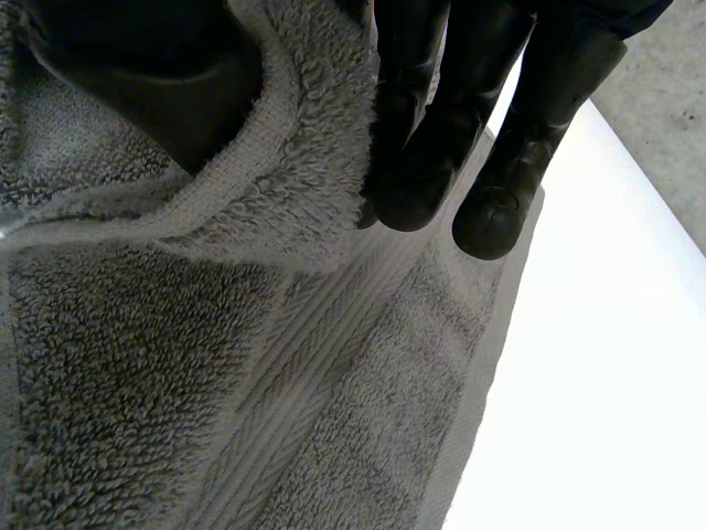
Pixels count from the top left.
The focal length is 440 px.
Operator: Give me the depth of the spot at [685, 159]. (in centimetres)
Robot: 56.6 centimetres
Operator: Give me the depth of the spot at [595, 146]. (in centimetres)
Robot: 54.9 centimetres
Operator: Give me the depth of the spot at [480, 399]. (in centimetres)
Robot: 20.8 centimetres
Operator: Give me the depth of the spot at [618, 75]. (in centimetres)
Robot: 59.7 centimetres
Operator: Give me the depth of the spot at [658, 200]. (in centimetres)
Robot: 57.8 centimetres
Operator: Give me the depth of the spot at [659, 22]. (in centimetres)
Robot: 55.2 centimetres
